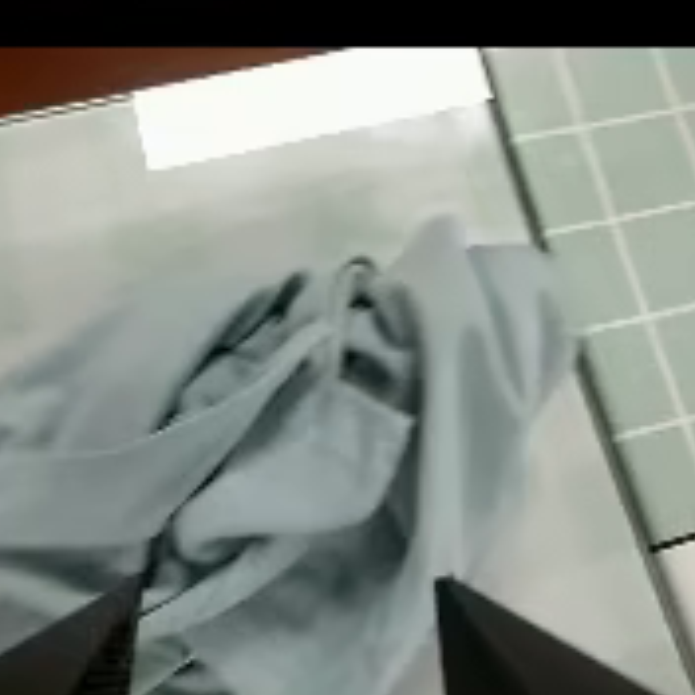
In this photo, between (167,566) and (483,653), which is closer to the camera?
(483,653)

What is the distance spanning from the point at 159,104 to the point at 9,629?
24.3cm

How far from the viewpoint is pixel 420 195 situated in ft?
1.413

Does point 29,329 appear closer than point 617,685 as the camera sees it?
No

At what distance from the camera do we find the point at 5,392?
1.193 ft

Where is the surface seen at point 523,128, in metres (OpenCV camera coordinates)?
(0.084, -0.104, 0.453)

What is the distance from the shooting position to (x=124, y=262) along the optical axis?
0.394 m

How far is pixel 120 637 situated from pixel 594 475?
0.274 m

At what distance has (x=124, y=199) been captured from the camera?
0.405 m

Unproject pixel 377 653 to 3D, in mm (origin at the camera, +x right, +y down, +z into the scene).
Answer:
(12, 118, 343)

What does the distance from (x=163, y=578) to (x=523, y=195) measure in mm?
243

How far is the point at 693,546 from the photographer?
391 millimetres

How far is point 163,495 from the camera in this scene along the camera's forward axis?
0.350 m

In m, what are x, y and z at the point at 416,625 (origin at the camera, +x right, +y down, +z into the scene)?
(0.027, 0.108, 0.347)

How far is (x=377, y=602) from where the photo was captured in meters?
0.352

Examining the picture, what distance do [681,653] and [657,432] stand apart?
94 mm

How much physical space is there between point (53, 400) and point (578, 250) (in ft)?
0.809

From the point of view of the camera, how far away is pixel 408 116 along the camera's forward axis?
0.445 metres

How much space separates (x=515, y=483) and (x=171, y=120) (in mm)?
225

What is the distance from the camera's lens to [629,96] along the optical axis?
47.0cm
